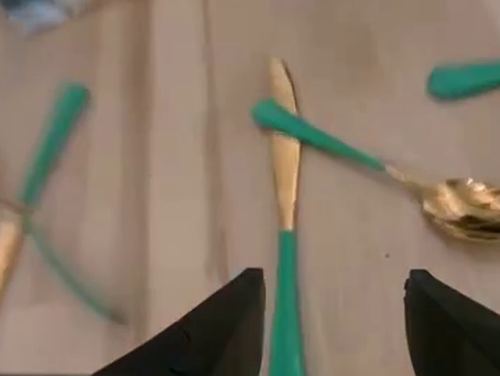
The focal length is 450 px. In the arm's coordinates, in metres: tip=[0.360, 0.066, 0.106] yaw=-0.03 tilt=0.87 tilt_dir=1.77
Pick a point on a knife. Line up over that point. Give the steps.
Knife: at (284, 255)
Where the gripper would land: (377, 354)
Offset right in the image ≈ -0.043 m
Offset up in the image ≈ 0.050 m
Image right, in the arm's axes = (cos(yaw), sin(yaw)) = (cos(-0.03), sin(-0.03)) = (1.000, -0.030)
Image up, in the arm's axes = (-sin(yaw), cos(yaw)) = (0.030, 1.000)
Move = offset right × image right + offset up × image up = -0.043 × (1.000, -0.030) + 0.050 × (0.030, 1.000) = (-0.041, 0.051) m
Goal = tip + move = (0.360, 0.066) + (-0.041, 0.051) = (0.319, 0.117) m
Length of the move = √((-0.041)² + 0.051²) = 0.065 m
Already lined up (within 0.02 m)? 0.065 ≥ 0.02, so no
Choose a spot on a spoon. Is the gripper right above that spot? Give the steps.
Spoon: at (474, 211)
Where the gripper would land: (377, 354)
Offset right in the image ≈ 0.050 m
Offset up in the image ≈ 0.060 m
Image right, in the arm's axes = (cos(yaw), sin(yaw)) = (cos(-0.03), sin(-0.03)) = (1.000, -0.030)
Image up, in the arm's axes = (-sin(yaw), cos(yaw)) = (0.030, 1.000)
Move = offset right × image right + offset up × image up = 0.050 × (1.000, -0.030) + 0.060 × (0.030, 1.000) = (0.052, 0.058) m
Goal = tip + move = (0.360, 0.066) + (0.052, 0.058) = (0.412, 0.124) m
Length of the move = √(0.052² + 0.058²) = 0.078 m
Lined up (within 0.02 m)? 0.078 ≥ 0.02, so no
